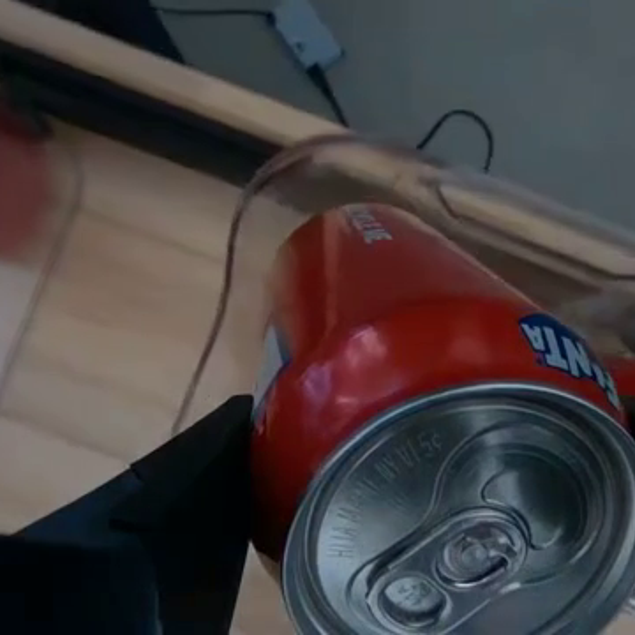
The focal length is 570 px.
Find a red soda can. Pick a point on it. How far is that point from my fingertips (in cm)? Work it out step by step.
Where the fingertips would meet: pixel (422, 419), depth: about 10.9 cm
Red soda can: pixel (408, 380), depth: about 8.0 cm
Forward = object depth - fingertip depth = 8.0 - 10.9 = -2.9 cm
Right of the fingertips: about -0.5 cm
Down from the fingertips: about -1.0 cm
Total distance = sqrt(forward^2 + right^2 + down^2) = sqrt((-2.9)^2 + (-0.5)^2 + (-1.0)^2) = 3.1 cm
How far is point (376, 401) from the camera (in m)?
0.081
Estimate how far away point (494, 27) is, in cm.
109.9
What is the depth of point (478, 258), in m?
0.251
